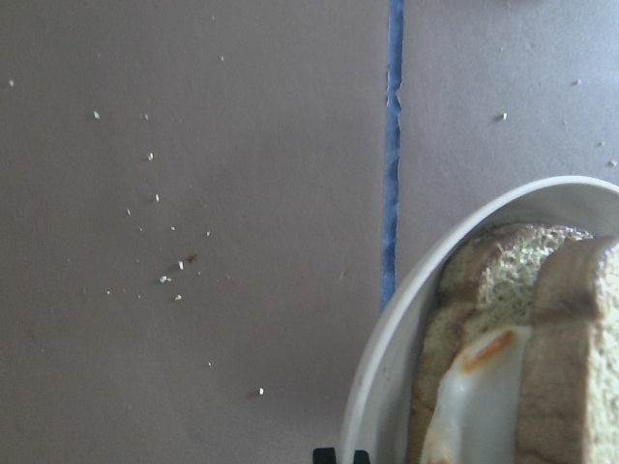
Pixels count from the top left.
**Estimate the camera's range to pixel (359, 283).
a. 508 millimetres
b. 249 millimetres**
b

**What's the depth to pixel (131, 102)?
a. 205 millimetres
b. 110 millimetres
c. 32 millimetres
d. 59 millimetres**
a

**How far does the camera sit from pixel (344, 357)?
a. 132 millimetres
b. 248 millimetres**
b

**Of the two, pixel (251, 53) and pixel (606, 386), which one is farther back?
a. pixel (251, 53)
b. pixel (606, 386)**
a

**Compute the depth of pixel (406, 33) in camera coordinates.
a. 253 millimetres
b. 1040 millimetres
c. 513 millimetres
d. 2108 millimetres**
a

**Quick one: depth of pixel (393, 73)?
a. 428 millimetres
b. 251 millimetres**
b

